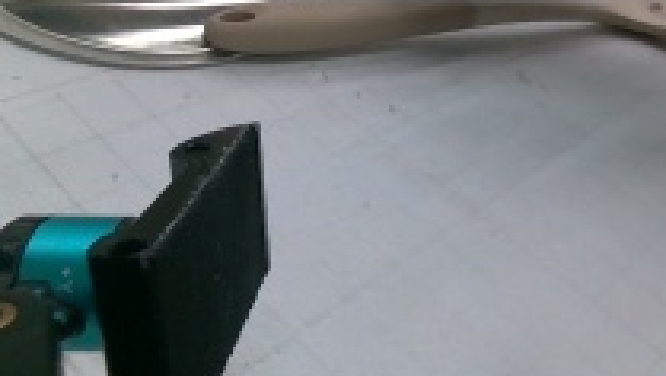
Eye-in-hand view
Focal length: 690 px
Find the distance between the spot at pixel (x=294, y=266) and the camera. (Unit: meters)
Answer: 0.201 meters
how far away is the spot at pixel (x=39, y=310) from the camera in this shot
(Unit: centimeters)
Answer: 7.0 centimeters
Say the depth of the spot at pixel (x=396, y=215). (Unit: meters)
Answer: 0.223 meters
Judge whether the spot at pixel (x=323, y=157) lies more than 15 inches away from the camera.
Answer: no
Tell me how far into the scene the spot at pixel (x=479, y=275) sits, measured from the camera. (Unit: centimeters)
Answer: 20.9 centimeters
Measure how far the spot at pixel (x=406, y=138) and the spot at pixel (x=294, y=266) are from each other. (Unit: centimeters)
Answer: 7.6 centimeters
